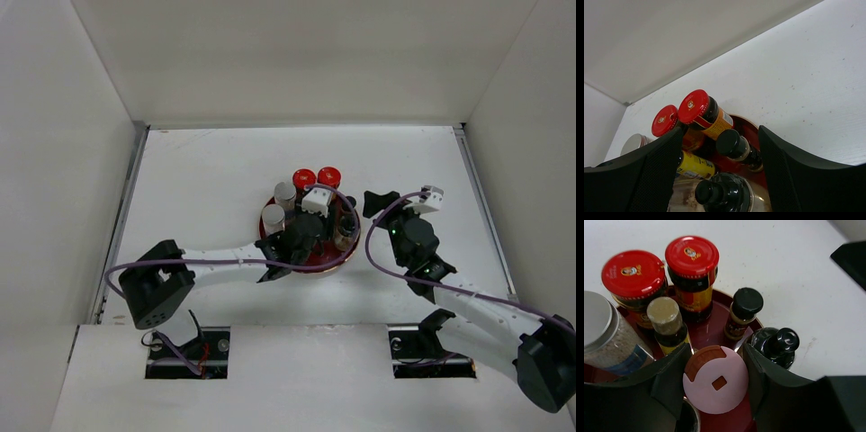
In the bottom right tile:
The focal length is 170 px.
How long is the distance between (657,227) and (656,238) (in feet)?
0.127

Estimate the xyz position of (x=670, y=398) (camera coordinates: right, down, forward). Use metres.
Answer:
(-0.030, 0.042, 0.101)

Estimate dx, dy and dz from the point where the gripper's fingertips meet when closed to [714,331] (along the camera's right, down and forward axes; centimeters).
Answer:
(-0.9, -1.2, 16.8)

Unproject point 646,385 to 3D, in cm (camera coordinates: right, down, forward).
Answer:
(-3.1, 2.3, 7.0)

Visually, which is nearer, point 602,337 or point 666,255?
point 602,337

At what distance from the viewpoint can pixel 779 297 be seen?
1.218 feet

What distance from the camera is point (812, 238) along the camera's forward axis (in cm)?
47.0

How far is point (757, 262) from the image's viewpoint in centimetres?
40.6

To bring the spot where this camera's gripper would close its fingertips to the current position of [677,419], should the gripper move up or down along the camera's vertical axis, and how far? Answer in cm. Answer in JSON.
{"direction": "down", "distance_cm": 4.6}

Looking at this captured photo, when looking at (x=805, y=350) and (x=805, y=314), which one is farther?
(x=805, y=314)

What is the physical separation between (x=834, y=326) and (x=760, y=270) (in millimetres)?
199

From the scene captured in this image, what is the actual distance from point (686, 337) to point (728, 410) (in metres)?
0.108

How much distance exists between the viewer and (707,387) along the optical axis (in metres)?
0.113

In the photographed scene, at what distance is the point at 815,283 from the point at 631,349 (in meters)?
0.406

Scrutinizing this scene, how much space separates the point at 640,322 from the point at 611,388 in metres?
0.211

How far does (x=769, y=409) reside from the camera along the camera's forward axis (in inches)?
2.91

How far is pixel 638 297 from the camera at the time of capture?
18.1cm

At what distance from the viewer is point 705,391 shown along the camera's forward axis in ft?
0.371

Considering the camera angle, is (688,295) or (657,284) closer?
(657,284)

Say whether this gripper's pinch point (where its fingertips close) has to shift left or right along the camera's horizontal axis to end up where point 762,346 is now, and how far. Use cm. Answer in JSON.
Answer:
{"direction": "right", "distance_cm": 5.0}

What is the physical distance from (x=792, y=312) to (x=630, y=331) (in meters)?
0.305

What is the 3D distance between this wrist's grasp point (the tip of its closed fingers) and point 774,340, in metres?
0.062

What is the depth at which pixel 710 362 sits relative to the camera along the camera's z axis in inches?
4.57

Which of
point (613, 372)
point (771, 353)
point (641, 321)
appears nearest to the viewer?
point (771, 353)

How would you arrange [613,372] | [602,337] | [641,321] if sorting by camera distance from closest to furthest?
[602,337], [613,372], [641,321]

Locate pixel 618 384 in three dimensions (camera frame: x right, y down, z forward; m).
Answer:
(-0.037, 0.020, 0.061)

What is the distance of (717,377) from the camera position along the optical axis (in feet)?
0.377
